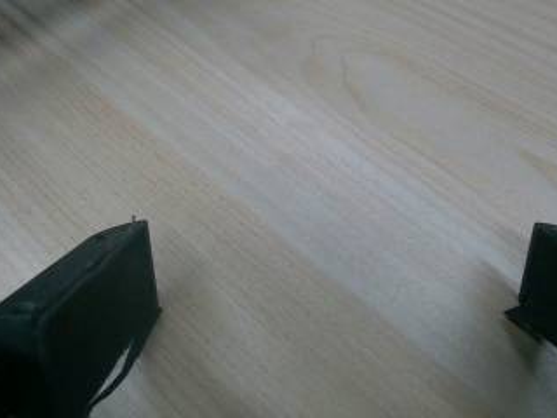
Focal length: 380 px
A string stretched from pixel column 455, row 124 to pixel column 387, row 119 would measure 0.9 inches.
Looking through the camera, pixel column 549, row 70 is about 5.1 inches away.
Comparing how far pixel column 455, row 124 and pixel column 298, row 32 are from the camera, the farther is pixel column 298, row 32.
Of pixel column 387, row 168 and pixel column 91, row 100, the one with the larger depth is pixel column 91, row 100.
